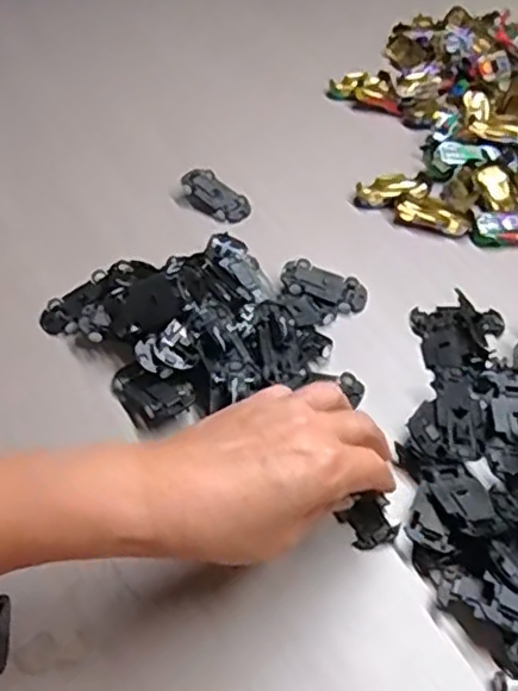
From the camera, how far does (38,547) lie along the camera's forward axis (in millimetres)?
296

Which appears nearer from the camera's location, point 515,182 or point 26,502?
point 26,502

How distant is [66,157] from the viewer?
42.87 inches

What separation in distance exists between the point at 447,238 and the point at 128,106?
2.135ft

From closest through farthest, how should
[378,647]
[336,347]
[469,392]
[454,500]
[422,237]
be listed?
[378,647] < [454,500] < [469,392] < [336,347] < [422,237]

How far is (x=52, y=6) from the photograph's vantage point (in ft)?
3.346

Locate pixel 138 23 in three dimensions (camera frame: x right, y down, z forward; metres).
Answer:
(-0.172, -0.459, 1.056)

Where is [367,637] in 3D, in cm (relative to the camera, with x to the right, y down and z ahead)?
(5.4, 14.6, 36.4)

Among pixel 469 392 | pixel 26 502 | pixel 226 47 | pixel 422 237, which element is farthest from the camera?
pixel 226 47

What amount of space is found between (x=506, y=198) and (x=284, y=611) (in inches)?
16.48

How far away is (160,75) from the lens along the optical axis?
3.530ft

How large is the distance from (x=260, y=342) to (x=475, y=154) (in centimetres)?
32.2

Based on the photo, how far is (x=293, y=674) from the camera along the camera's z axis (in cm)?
34.9

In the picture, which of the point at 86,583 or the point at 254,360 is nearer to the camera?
the point at 86,583

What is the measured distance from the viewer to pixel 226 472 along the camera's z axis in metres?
0.320

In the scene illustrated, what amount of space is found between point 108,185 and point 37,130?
5.32 inches

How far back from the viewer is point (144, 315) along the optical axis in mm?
478

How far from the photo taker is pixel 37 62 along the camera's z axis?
101.2 centimetres

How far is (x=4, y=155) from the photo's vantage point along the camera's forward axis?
102.0cm

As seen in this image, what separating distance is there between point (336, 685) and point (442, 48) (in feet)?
2.323

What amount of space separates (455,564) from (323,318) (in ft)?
0.661

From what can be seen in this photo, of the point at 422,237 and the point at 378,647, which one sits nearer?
the point at 378,647

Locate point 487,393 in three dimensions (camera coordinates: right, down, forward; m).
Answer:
(0.143, 0.030, 0.460)
